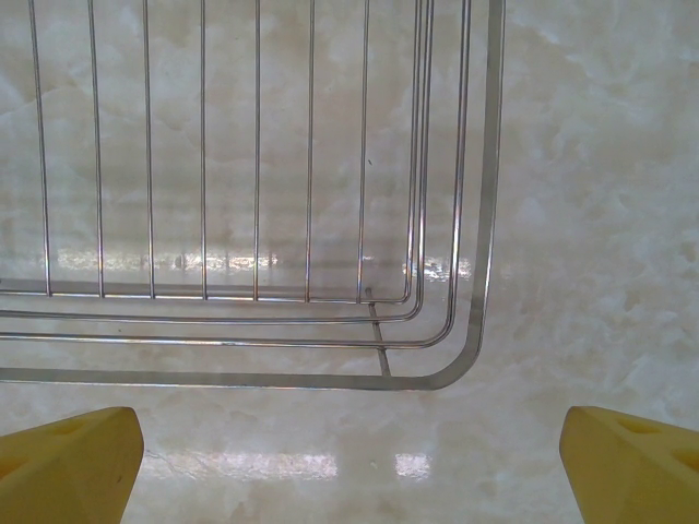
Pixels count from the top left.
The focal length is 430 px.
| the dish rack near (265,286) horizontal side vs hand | left |
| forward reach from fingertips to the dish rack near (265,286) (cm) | 17 |
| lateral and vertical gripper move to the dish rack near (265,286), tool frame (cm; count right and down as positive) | -5, 6 |
